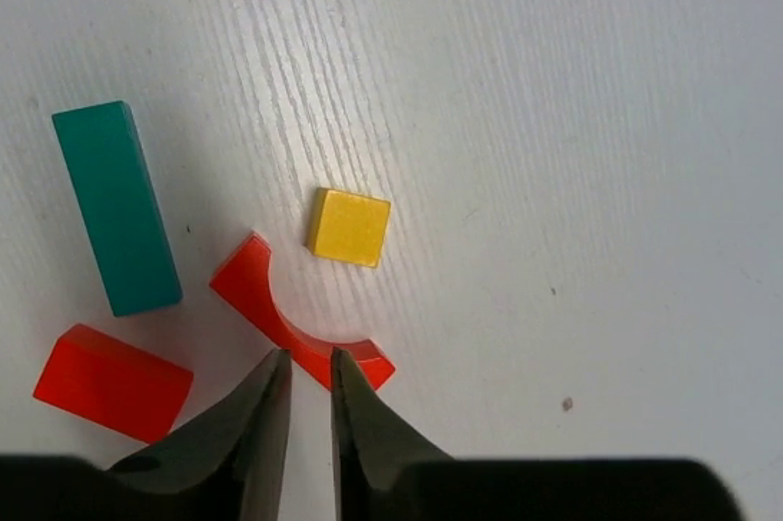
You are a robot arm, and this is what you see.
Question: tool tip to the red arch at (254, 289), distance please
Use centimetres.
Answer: 7.3

